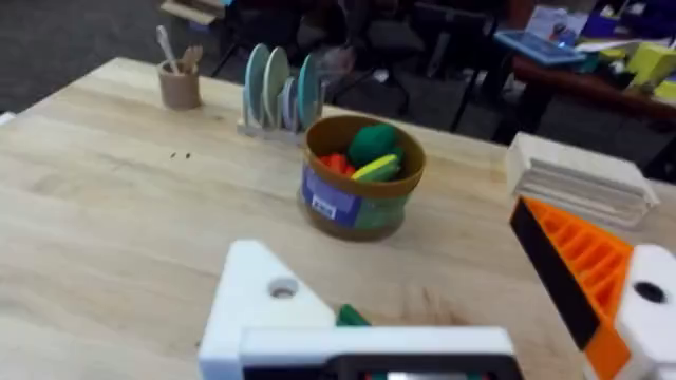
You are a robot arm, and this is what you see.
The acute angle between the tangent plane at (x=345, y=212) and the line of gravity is 4 deg.
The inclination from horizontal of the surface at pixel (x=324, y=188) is 86 deg.
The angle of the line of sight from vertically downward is 51 deg.
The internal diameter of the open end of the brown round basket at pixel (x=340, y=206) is 5 in.
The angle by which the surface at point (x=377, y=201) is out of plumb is 6 deg.
